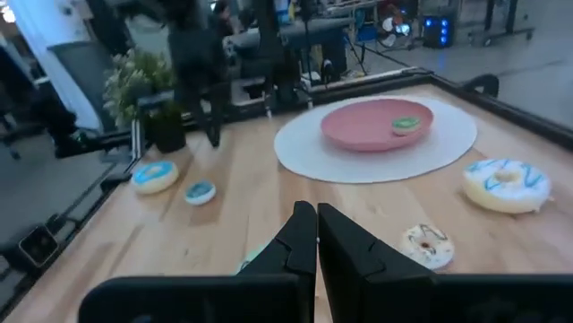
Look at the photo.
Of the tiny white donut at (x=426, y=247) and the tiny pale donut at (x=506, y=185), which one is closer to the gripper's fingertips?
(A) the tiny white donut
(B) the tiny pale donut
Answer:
(A) the tiny white donut
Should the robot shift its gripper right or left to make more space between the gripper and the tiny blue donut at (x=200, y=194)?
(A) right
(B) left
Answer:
(A) right
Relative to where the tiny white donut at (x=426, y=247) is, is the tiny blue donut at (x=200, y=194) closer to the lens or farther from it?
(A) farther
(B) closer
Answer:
(A) farther
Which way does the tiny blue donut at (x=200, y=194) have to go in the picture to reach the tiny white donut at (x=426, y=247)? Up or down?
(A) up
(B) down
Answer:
(B) down
